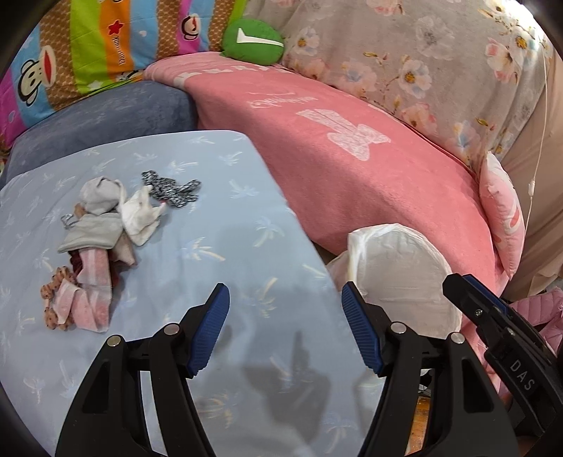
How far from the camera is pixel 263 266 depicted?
253mm

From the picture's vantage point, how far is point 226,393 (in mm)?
152

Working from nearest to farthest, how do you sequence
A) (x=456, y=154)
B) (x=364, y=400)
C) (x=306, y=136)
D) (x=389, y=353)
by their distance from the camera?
(x=389, y=353)
(x=364, y=400)
(x=306, y=136)
(x=456, y=154)

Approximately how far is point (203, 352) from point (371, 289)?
0.454 m

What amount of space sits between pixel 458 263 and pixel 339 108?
0.584 metres

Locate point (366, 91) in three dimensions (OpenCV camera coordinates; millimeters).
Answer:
(382, -656, 823)

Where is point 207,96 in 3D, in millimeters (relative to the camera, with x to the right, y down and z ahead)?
(-236, -399, 524)

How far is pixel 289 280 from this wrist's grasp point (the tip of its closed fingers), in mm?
122

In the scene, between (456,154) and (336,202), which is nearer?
(336,202)

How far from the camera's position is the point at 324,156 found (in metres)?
0.417

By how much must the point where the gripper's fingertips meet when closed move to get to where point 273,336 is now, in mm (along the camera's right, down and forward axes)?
(-13, 74, 72)

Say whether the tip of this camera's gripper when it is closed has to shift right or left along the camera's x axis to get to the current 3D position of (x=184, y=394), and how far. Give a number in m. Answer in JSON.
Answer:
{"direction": "left", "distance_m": 0.031}

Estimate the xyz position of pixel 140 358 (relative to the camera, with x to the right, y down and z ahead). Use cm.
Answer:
(-5.7, 5.0, 5.9)

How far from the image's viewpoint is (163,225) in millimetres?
248

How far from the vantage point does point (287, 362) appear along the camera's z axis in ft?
0.617

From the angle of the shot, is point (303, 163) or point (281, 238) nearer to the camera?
point (281, 238)

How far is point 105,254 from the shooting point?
0.158 meters

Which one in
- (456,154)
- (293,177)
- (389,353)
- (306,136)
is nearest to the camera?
(389,353)

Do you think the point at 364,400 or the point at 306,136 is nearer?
the point at 364,400

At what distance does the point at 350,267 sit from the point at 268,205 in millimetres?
149

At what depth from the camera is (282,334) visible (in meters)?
0.206

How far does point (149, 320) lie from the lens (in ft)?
0.567

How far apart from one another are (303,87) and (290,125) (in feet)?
1.423

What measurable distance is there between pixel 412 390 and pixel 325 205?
0.433 metres

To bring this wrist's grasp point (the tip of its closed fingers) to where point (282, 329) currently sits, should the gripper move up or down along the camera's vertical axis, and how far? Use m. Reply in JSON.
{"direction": "down", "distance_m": 0.069}

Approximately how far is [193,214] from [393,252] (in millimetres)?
359

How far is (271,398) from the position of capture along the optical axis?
0.160m
